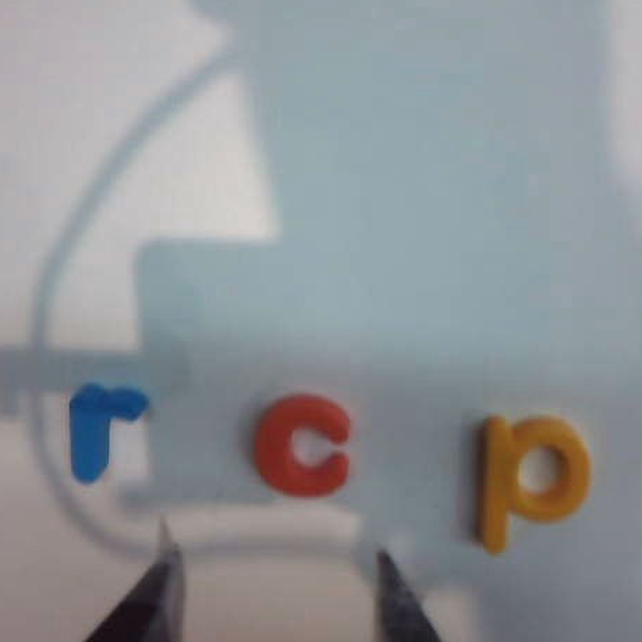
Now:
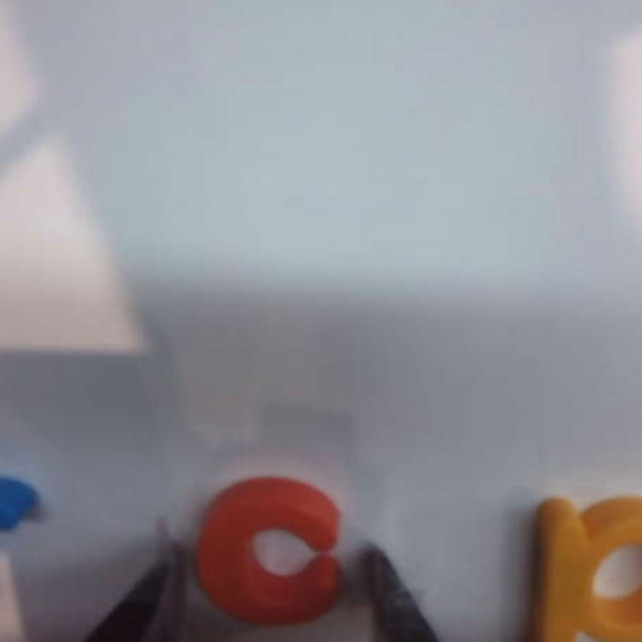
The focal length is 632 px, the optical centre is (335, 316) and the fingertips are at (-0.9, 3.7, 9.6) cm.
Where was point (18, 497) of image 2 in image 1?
[135, 402]
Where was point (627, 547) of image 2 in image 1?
[540, 449]
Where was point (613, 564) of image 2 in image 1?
[530, 461]
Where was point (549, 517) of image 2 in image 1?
[489, 428]
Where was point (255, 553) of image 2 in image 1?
[293, 444]
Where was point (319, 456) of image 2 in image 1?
[338, 379]
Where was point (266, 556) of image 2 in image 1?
[300, 449]
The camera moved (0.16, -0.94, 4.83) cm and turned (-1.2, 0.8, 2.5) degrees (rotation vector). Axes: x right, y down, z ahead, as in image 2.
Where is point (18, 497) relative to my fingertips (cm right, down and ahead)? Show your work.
Same point in image 1: (135, 402)
Lens distortion: small
Without the rotation = (135, 402) rotated by (1.2, -0.8, -2.5) degrees = (129, 398)
Parallax in x = 129 − 18 = 111 px
Pixels from centre = 129 − 335 = -206 px
Depth = (focal length × move right − pixels from centre × move ahead) / parallax = (632 × 0.16 − (-206) × 4.83) / 111 = (101.12 − (-994.98)) / 111 = 1096.1 / 111 = 9.9 cm
Right of the camera = (x − centre x) × depth / focal length = (18 − 335) × 9.9 / 632 = -5.0 cm
Down from the camera = (y − centre y) × depth / focal length = (497 − 316) × 9.9 / 632 = 2.8 cm
From the fingertips = (right, down, depth) − fingertips = (-5.0, 2.8, 9.9) − (-0.9, 3.7, 9.6) = (-4.1, -0.9, 0.3) cm
Between the fingers? maybe
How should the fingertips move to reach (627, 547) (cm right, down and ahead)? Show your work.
Same point in image 1: (540, 449)
Lens distortion: small
Without the rotation = (540, 449) rotated by (1.2, -0.8, -2.5) degrees = (535, 426)
Parallax in y = 426 − 547 = -121 px
Pixels from centre = 426 − 316 = 110 px
Depth = (focal length × move down − pixels from centre × move ahead) / parallax = (632 × (-0.94) − 110 × 4.83) / (-121) = (-594.08 − 531.3) / (-121) = -1125.38 / (-121) = 9.3 cm
Right of the camera = (x − centre x) × depth / focal length = (627 − 335) × 9.3 / 632 = 4.3 cm
Down from the camera = (y − centre y) × depth / focal length = (547 − 316) × 9.3 / 632 = 3.4 cm
From the fingertips = (right, down, depth) − fingertips = (4.3, 3.4, 9.3) − (-0.9, 3.7, 9.6) = (5.2, -0.3, -0.3) cm
Between the fingers? no
